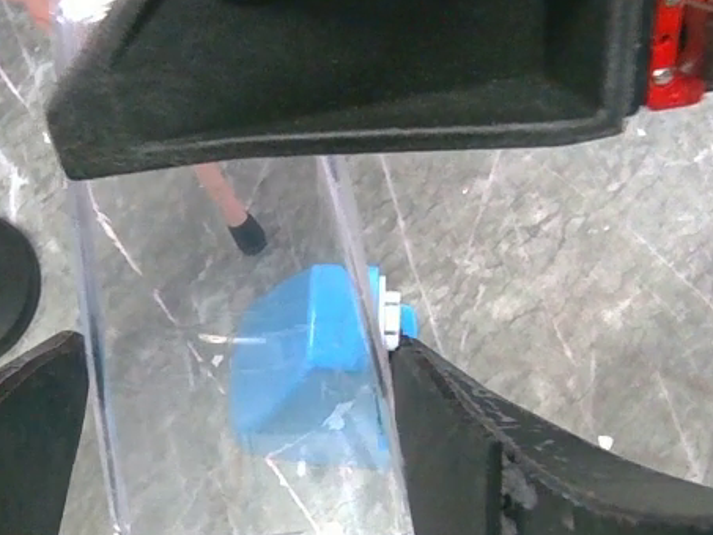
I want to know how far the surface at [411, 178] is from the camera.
~476 mm

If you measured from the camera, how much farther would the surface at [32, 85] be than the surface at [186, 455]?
~64 mm

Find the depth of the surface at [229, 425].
~404 mm

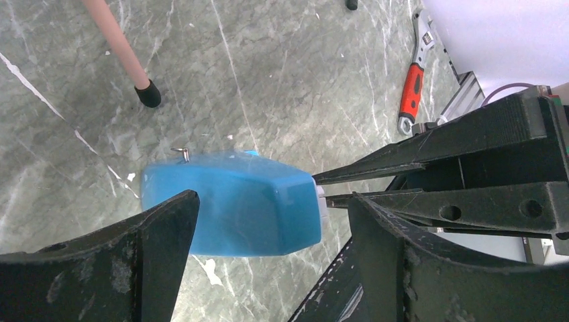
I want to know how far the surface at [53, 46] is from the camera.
~256 mm

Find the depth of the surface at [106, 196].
~271 mm

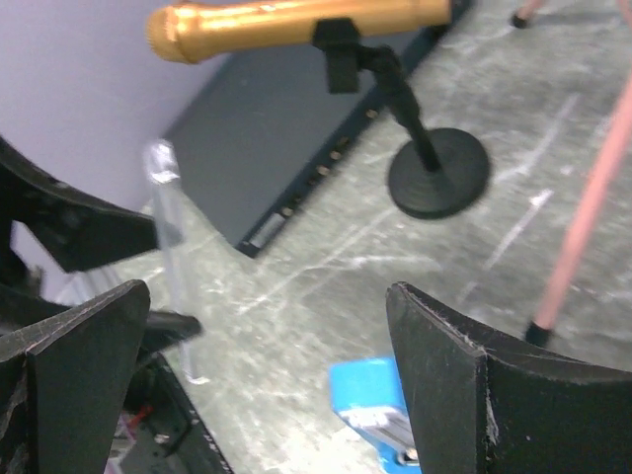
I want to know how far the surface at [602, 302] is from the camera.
~373 mm

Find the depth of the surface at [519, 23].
~506 mm

